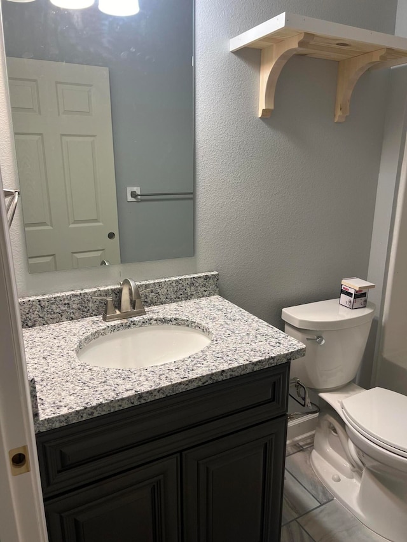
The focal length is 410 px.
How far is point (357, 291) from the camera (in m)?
1.77
